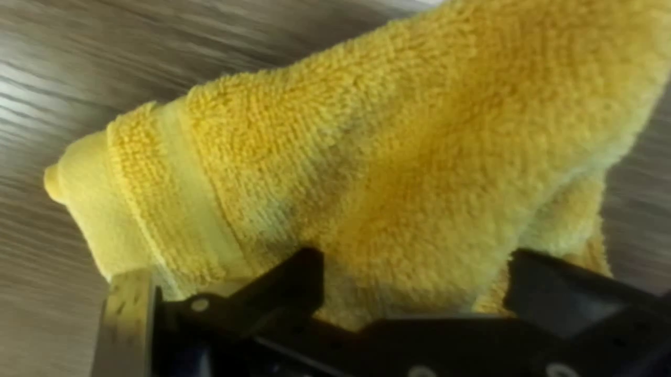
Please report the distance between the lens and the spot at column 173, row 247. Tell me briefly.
5.2 in from the camera.
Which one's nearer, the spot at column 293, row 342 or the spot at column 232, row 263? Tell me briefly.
Looks like the spot at column 293, row 342.
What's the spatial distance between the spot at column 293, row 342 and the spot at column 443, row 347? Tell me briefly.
Just about 1.2 in.
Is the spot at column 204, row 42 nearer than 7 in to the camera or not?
yep
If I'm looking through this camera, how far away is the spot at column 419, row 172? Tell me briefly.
About 4.7 in.
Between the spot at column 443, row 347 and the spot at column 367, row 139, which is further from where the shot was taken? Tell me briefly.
the spot at column 367, row 139
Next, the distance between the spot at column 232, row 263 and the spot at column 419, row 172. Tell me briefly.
That's roughly 2.9 in.
